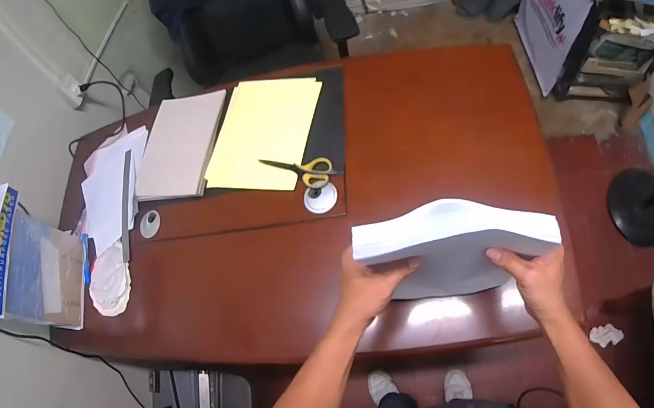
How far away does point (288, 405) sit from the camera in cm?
36.5

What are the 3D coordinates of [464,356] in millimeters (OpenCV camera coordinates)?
(553, 635, 1338)

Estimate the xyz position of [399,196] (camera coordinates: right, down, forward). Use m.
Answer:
(0.133, -0.014, 0.667)

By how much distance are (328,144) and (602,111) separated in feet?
4.739

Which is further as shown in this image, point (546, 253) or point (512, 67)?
point (512, 67)

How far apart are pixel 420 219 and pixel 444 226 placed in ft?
0.084

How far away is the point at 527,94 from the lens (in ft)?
2.224

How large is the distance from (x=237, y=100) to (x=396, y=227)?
2.155 feet

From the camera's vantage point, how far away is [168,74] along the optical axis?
113.2 cm

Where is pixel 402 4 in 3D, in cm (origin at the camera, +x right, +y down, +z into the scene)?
(38.5, -116.7, 186.3)

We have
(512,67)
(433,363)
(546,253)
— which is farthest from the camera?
(433,363)

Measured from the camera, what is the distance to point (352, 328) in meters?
0.405

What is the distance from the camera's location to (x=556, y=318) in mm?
339

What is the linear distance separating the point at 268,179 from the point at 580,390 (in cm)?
65.8

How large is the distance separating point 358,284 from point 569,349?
0.260 meters

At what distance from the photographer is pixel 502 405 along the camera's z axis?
0.449m

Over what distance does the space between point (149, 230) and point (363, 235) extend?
25.37 inches

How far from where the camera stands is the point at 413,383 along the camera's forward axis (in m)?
1.203

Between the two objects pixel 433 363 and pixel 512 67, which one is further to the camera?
pixel 433 363

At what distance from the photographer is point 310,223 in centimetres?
70.5

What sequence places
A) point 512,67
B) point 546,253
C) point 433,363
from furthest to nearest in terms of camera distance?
point 433,363, point 512,67, point 546,253

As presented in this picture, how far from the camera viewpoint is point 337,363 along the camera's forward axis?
0.394 meters
